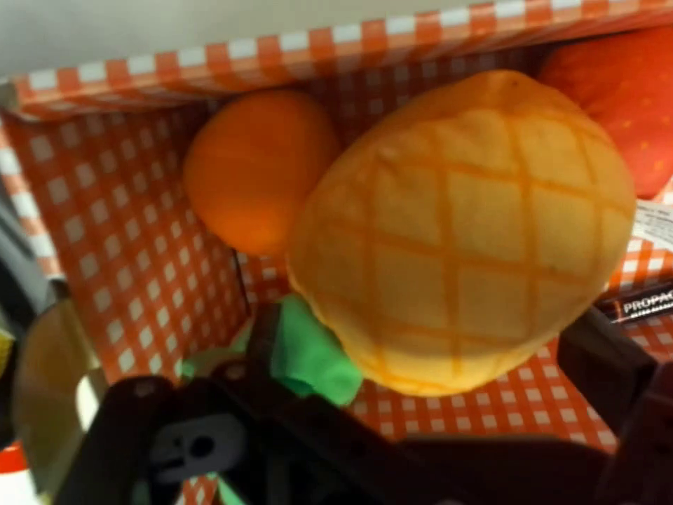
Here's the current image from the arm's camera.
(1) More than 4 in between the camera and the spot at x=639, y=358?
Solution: Yes
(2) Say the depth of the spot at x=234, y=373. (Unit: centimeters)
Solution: The camera is 11.3 cm from the spot at x=234, y=373.
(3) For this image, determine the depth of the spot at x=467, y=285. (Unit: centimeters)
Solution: 12.4 cm from the camera.
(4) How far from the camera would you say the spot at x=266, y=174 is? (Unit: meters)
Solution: Estimated at 0.157 m.
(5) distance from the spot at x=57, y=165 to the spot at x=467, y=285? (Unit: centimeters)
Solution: ~10.3 cm
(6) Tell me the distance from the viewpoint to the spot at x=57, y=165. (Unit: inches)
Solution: 4.8 in, roughly.
